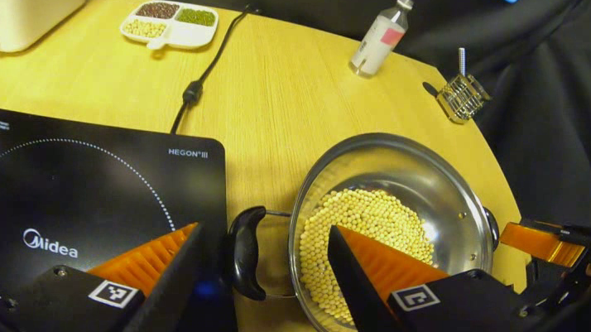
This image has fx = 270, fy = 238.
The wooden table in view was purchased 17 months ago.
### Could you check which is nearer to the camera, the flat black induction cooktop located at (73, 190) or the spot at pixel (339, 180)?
The flat black induction cooktop located at (73, 190).

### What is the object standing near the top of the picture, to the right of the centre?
It is a bottle with a pale label.

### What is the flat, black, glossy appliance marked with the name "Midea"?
It is an induction cooktop.

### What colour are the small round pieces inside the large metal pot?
The small round pieces are pale yellow.

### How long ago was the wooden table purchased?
17 months ago

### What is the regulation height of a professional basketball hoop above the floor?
The regulation height of a professional basketball hoop is 10 feet, or approximately 3.05 metres.

